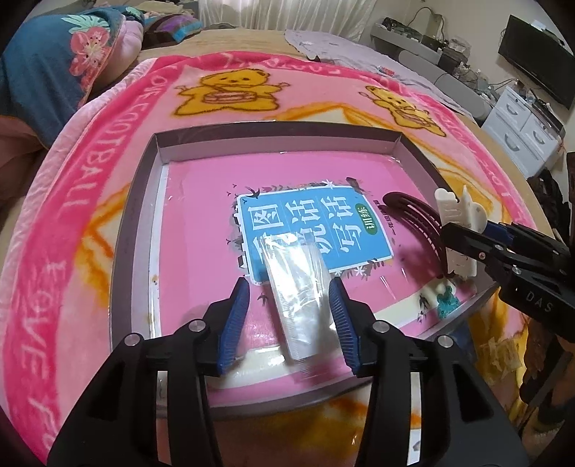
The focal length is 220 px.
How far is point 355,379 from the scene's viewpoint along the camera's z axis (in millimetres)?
93

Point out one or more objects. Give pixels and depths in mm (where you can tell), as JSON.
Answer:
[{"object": "clear packet", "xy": [299, 289]}, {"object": "blue label", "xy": [314, 231], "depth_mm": 178}]

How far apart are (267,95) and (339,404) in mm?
401

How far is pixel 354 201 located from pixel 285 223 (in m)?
0.07

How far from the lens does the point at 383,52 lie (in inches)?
71.76

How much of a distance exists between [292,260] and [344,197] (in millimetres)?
96

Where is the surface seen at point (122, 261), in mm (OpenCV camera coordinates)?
(-102, 18, 110)

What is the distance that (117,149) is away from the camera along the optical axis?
21.2 centimetres

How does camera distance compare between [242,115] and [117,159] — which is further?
[242,115]

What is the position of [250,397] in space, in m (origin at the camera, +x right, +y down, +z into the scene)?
(-0.022, 0.098, 0.106)

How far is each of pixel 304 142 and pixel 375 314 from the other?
18.8cm

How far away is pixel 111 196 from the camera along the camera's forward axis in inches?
6.89

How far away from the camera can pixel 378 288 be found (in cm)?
16.0

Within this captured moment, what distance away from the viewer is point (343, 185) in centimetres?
21.8

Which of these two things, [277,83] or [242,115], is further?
[277,83]

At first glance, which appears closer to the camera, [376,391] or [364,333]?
[376,391]

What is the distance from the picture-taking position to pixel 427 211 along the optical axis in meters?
0.18

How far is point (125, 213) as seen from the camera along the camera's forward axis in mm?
123
